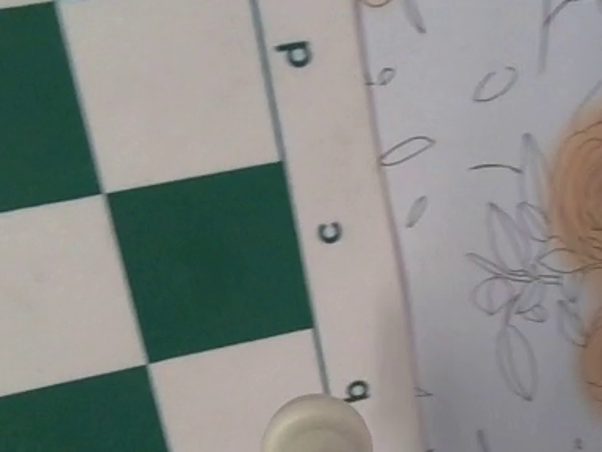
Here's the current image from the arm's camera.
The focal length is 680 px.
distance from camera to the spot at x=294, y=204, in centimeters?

About 14.6 centimeters.

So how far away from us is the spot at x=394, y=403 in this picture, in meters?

About 0.156 meters.

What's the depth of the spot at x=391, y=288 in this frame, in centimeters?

About 15.2 centimeters.

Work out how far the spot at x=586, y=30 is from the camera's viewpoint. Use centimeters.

About 15.4 centimeters.

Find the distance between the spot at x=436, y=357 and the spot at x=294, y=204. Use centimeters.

About 5.0 centimeters.

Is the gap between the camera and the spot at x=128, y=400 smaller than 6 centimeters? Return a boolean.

False

